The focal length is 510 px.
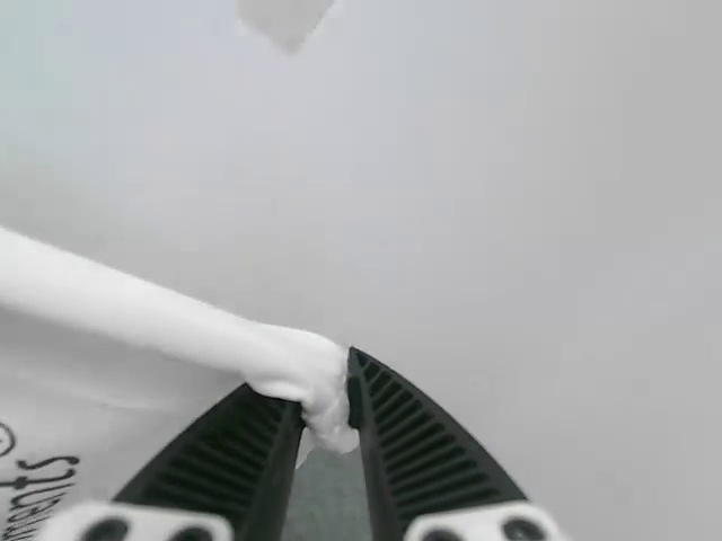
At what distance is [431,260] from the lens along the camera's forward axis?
518 millimetres

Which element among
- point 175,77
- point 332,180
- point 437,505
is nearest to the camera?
point 437,505

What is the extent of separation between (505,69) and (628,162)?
0.142 meters

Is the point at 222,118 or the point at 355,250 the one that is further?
the point at 355,250

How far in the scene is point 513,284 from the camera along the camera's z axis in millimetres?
535

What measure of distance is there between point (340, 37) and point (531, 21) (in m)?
0.155

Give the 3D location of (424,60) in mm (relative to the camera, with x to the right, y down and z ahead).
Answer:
(44, -175, 424)

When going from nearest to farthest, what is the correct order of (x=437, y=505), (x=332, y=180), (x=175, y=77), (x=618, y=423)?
(x=437, y=505), (x=175, y=77), (x=332, y=180), (x=618, y=423)

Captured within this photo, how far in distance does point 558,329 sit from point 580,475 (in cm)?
15.9

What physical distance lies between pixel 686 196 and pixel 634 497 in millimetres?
305

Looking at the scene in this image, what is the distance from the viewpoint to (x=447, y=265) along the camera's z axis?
52.1 cm

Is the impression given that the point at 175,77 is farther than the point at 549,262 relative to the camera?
No

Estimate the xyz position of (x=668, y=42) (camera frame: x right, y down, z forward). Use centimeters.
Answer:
(23.3, -18.0, 40.0)

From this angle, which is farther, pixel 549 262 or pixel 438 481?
pixel 549 262

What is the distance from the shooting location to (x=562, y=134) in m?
0.451

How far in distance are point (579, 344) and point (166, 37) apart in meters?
0.489

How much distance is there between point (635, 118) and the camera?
0.433 metres

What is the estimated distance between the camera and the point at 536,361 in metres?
0.582

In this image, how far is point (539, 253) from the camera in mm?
516

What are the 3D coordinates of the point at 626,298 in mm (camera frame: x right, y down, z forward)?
(257, 27, 515)

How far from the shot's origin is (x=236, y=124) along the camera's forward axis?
0.439 meters

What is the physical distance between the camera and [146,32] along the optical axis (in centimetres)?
38.4

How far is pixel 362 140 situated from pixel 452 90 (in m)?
0.088
